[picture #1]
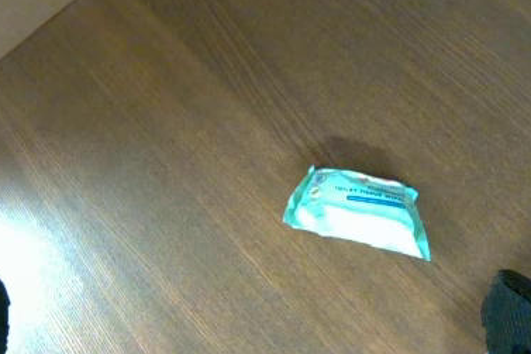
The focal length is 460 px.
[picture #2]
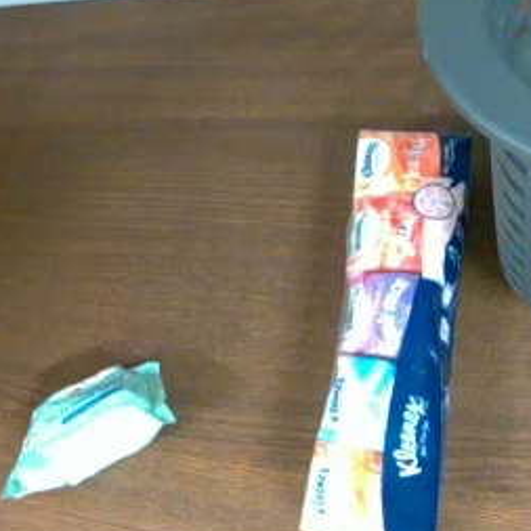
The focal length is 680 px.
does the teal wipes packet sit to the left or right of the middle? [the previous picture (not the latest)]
right

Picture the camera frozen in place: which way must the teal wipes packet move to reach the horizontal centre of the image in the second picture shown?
right

